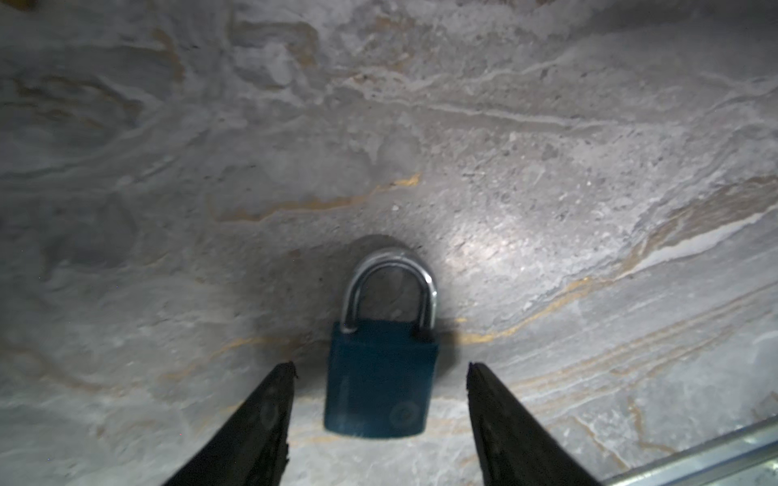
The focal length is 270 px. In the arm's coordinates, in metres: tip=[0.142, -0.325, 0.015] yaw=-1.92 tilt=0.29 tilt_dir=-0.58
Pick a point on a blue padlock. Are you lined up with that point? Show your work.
Blue padlock: at (382, 353)
Spot straight below the gripper: (380, 384)
Offset right in the image: about 0.000 m
Offset up in the image: about 0.014 m
Image right, in the arm's axes = (cos(yaw), sin(yaw)) = (cos(-1.92), sin(-1.92)) = (-0.342, -0.940)
Image up, in the arm's axes = (-sin(yaw), cos(yaw)) = (0.940, -0.342)
Move = offset right * image right + offset up * image up = 0.000 * (-0.342, -0.940) + 0.014 * (0.940, -0.342) = (0.013, -0.005) m
Goal = tip + move = (0.142, -0.325) + (0.013, -0.005) = (0.155, -0.330) m
Distance to move = sqrt(0.013^2 + (-0.005)^2) = 0.014 m
Lined up (within 0.02 m)? 0.014 < 0.02, so yes
